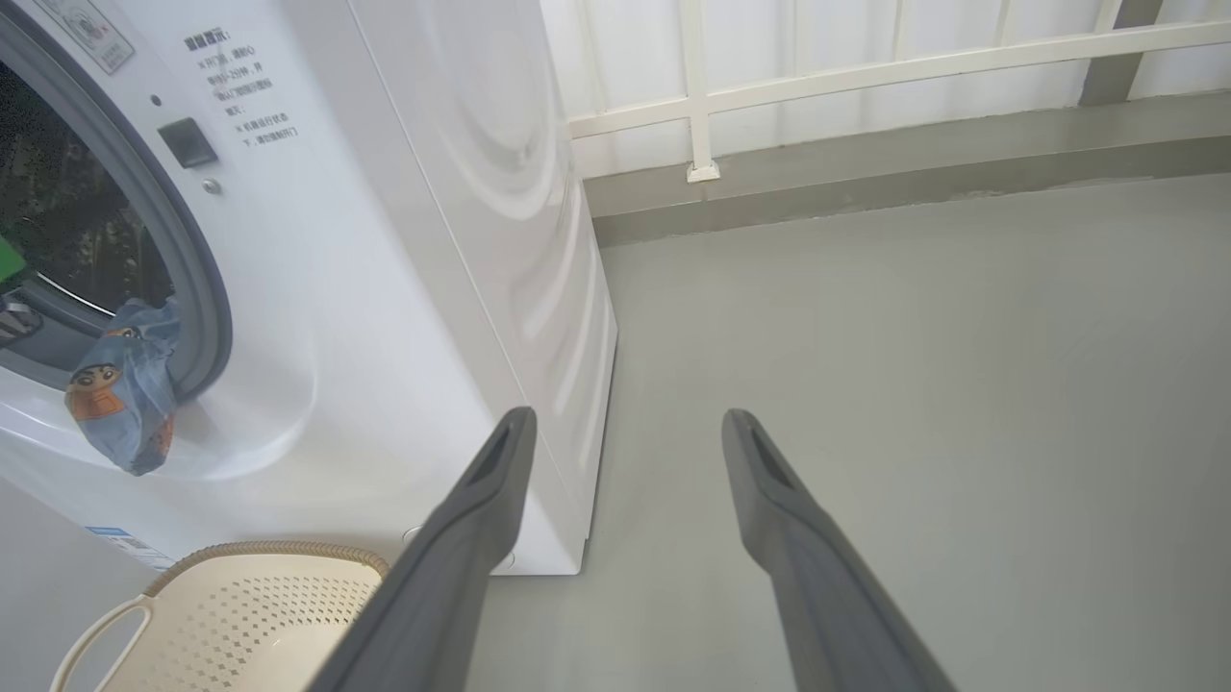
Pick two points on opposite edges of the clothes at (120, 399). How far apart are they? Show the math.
Physical span ≈ 13.3 cm
Opposite edges: (117, 465), (127, 301)
Span in pixels = √((127 − 117)² + (465 − 301)²) = 164 px
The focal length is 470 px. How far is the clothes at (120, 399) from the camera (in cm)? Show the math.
Depth = focal length × physical span / span in pixels = 470 × 13.3 / 164 = 38.1 cm
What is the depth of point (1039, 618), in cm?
40.0
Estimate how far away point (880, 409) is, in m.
0.606
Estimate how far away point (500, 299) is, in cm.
36.0
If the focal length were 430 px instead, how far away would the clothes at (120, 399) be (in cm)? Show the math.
Depth = focal length × physical span / span in pixels = 430 × 13.3 / 164 = 34.9 cm
